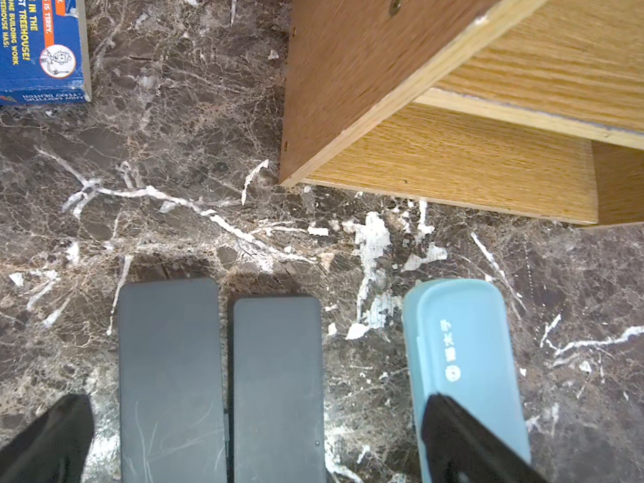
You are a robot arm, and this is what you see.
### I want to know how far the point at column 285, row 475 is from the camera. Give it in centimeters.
Maybe 25.6 centimeters.

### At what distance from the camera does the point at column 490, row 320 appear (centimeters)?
27.2 centimeters, roughly.

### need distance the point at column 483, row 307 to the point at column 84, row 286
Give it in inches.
roughly 11.1 inches

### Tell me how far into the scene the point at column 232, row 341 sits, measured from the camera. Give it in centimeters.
About 25.0 centimeters from the camera.

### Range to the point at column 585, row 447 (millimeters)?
393 millimeters, roughly.

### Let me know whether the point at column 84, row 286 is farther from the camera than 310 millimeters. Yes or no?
no

